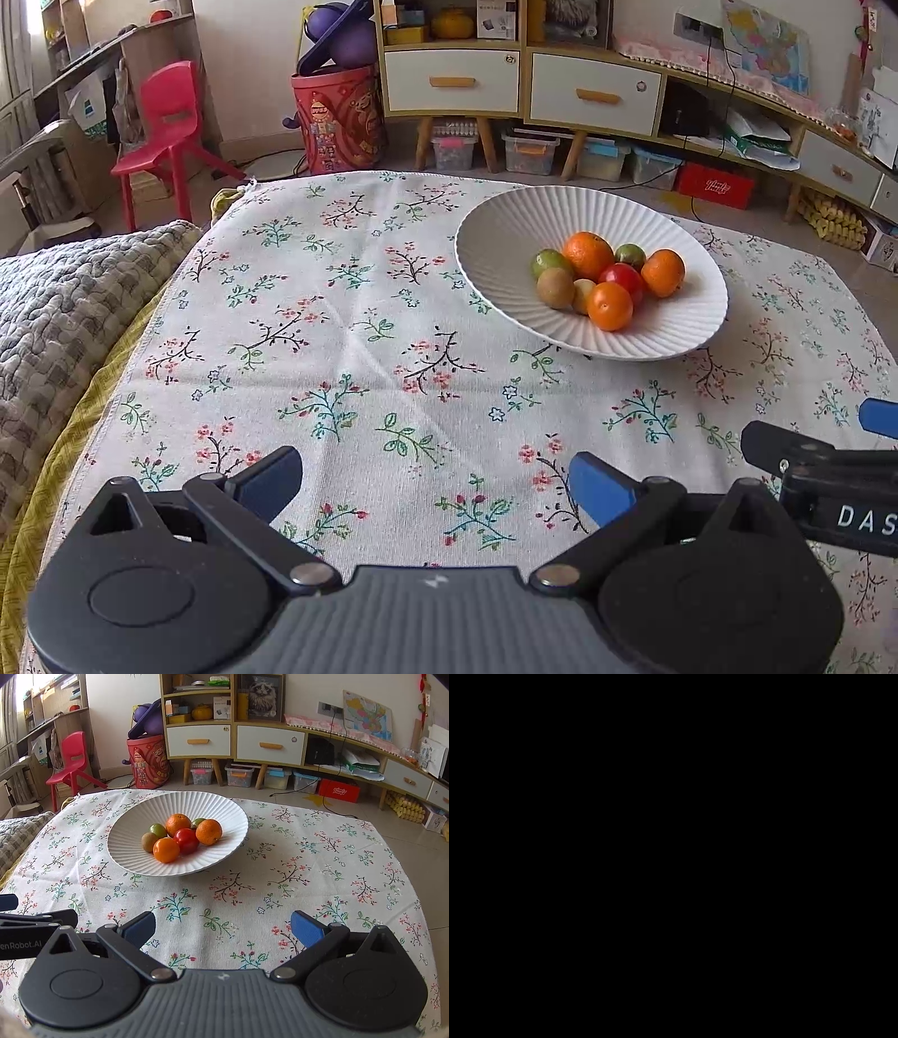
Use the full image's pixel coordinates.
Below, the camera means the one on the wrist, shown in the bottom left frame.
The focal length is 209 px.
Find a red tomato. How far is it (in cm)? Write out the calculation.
Position in the image: (186, 839)
Edge pixels: (182, 828), (191, 853)
Span in pixels = √((191 - 182)² + (853 - 828)²) = 27 px
Physical span ≈ 3.8 cm
Distance = focal length × physical span / span in pixels = 209 × 3.8 / 27 = 29.4 cm
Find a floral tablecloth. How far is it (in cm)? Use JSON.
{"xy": [308, 870], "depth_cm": 29.2}
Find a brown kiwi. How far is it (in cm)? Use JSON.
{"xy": [149, 841], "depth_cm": 28.5}
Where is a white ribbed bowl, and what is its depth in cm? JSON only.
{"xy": [224, 809], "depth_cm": 34.2}
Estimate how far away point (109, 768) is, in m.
1.441
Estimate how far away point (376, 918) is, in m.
0.225
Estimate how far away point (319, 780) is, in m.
1.106
